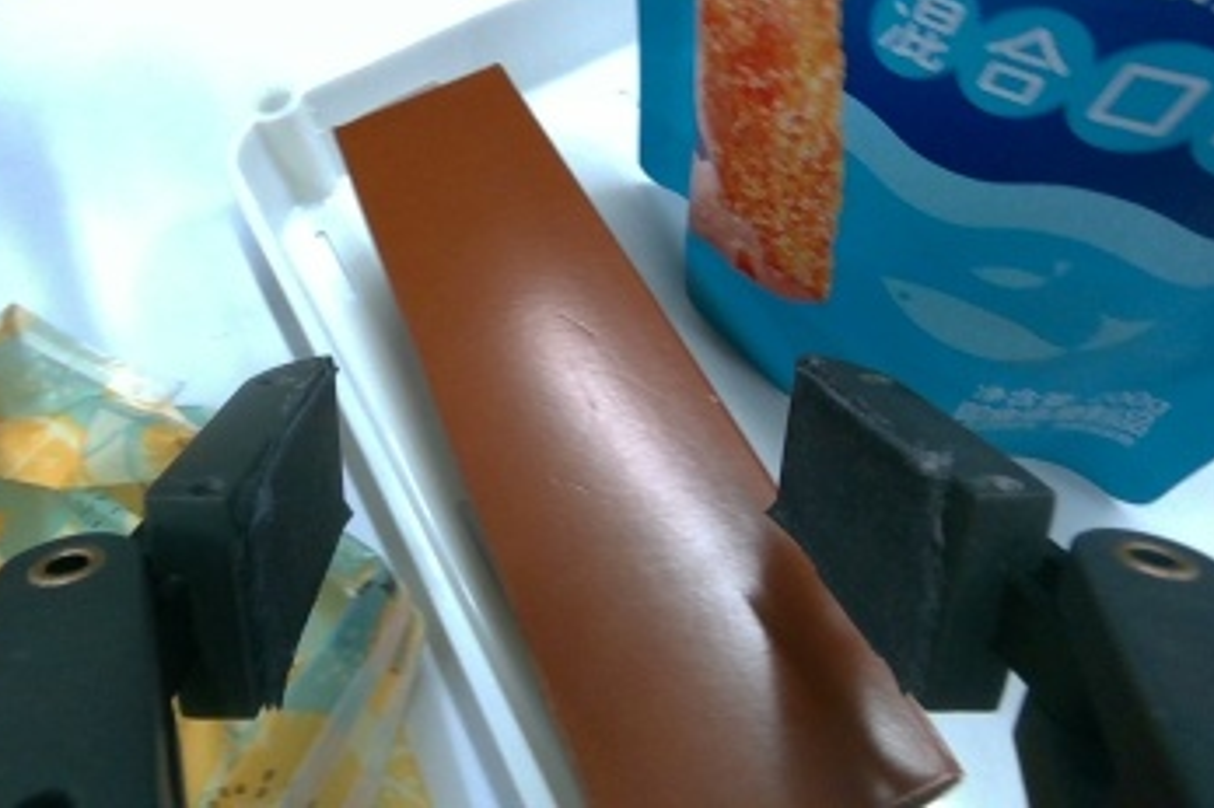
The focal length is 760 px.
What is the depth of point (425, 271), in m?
0.169
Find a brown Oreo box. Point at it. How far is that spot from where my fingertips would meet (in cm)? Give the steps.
Where the fingertips would meet: at (580, 432), depth: about 11.2 cm
Brown Oreo box: at (725, 697), depth: about 11.3 cm
Forward = object depth - fingertip depth = 11.3 - 11.2 = 0.1 cm
Right of the fingertips: about 2.2 cm
Down from the fingertips: about 4.0 cm
Straight-line distance = sqrt(forward^2 + right^2 + down^2) = sqrt(0.1^2 + 2.2^2 + 4.0^2) = 4.6 cm
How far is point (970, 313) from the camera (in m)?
0.140
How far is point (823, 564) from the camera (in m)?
0.094
